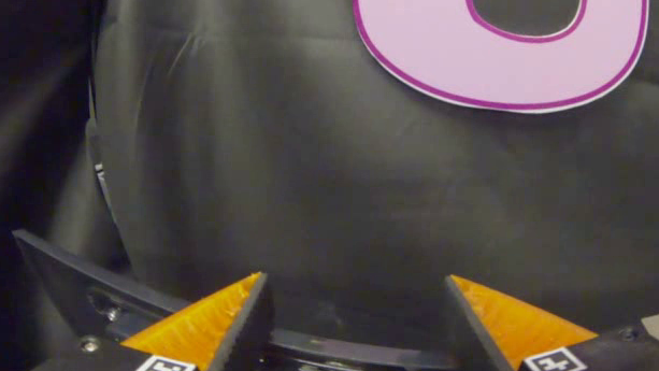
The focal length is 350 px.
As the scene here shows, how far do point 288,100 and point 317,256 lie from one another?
15.1cm

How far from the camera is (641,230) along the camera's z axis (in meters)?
0.20

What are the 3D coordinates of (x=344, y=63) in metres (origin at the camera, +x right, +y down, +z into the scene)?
(0.010, -0.102, 0.245)

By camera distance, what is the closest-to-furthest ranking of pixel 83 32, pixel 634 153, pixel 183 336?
pixel 183 336 → pixel 634 153 → pixel 83 32

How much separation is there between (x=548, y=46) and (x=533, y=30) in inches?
0.71

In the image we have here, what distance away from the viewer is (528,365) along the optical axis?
70mm

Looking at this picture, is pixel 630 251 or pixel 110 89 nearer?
pixel 630 251

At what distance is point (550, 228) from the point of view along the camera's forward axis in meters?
0.24

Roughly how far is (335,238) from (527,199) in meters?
0.16

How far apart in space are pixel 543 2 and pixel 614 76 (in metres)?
0.08

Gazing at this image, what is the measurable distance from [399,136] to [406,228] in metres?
0.08

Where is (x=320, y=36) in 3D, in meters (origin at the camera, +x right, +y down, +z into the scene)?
(-0.008, -0.128, 0.242)

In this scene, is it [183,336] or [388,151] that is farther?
[388,151]

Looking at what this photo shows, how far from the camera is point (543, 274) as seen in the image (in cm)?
25.1

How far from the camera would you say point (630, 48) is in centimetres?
16.3

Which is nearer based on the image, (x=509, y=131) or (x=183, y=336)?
(x=183, y=336)

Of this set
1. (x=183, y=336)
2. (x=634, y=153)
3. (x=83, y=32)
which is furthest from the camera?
(x=83, y=32)

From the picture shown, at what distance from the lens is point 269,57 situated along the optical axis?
25.6cm

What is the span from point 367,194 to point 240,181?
0.10 metres

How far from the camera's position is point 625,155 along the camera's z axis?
194 mm

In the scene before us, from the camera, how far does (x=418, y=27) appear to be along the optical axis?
8.59 inches

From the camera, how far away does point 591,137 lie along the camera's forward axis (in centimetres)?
20.4

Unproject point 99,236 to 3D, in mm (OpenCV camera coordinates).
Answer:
(-240, 69, 308)
